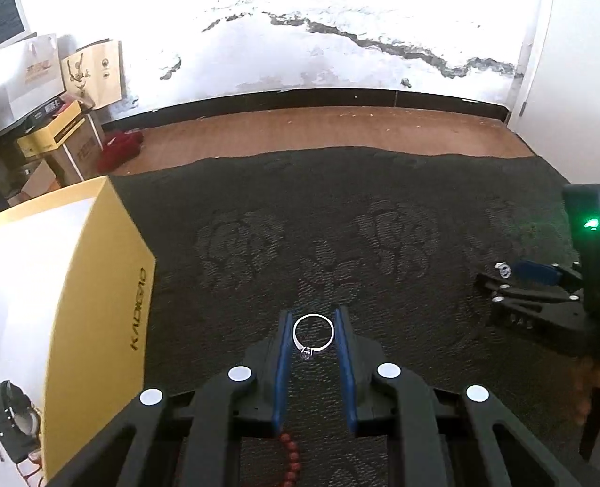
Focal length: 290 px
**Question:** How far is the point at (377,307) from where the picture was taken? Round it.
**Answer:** 0.23 m

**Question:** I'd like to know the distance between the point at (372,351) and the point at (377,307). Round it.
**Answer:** 0.14 m

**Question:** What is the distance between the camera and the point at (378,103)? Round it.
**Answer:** 1.38 m

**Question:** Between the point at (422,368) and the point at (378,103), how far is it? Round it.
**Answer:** 1.50 m

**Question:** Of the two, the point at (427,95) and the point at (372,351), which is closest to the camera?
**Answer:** the point at (372,351)

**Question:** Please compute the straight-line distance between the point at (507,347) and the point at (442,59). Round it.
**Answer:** 1.57 m

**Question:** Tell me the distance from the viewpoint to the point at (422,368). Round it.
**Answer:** 0.19 m

